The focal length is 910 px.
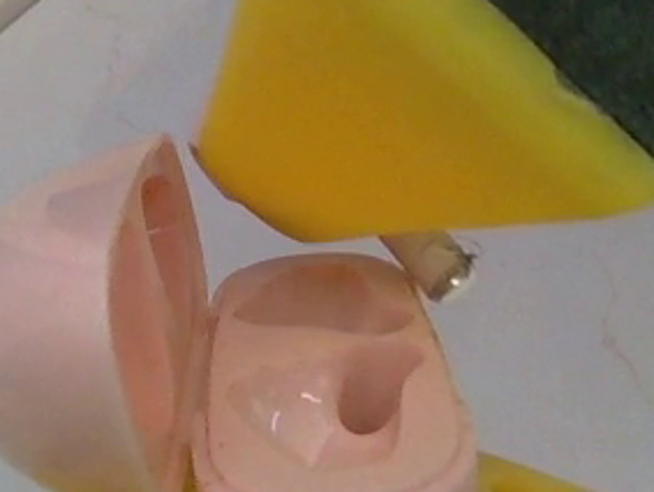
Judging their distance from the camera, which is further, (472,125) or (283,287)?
(283,287)

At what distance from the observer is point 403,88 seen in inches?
2.40

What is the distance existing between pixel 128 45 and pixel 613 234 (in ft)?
1.072

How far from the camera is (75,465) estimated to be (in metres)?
0.063

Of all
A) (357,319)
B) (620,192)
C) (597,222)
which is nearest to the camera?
(620,192)

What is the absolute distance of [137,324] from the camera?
0.066 metres

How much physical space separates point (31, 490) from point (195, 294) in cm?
27.3

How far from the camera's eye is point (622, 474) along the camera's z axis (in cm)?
27.6

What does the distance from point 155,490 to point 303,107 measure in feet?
0.096

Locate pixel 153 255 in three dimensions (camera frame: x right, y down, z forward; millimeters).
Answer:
(-14, 1, 75)

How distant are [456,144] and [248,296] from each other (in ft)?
0.095

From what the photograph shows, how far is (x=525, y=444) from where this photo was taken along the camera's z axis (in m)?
0.291

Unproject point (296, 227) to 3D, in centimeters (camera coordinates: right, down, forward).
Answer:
(-0.3, -0.2, 8.3)

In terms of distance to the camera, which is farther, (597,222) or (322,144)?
(597,222)

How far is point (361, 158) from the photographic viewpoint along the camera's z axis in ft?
0.228

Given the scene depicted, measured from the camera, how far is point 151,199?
7.7cm

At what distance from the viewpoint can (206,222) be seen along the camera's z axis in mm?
407

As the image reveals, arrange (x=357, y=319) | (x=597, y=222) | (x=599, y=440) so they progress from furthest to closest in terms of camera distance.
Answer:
(x=597, y=222), (x=599, y=440), (x=357, y=319)

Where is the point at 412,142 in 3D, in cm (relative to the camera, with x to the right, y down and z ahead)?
(0.6, -0.8, 6.5)

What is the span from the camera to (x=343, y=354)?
7.5 centimetres

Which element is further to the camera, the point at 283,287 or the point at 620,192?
the point at 283,287
